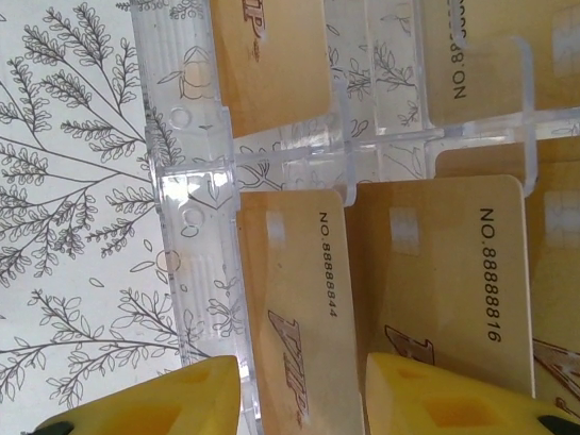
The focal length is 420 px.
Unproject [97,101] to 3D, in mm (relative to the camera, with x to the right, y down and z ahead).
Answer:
(-69, -42, 150)

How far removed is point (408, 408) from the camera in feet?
0.21

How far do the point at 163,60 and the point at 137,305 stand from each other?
9.1 cm

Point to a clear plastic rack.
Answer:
(195, 228)

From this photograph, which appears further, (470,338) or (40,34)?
(40,34)

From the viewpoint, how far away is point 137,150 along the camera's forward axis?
0.15 metres

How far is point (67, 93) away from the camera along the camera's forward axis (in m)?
0.15

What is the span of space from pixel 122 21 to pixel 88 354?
12.4 cm

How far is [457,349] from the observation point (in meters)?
0.08

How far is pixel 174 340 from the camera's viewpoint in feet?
0.53

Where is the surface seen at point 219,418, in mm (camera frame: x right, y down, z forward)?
(-12, 35, 72)

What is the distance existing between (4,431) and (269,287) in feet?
0.42

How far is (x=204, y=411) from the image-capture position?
6.7cm

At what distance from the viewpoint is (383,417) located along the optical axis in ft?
0.26

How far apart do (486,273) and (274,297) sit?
0.06 m

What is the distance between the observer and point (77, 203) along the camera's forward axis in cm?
15.3

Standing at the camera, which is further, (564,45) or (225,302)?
(225,302)

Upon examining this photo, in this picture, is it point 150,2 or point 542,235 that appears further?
point 150,2
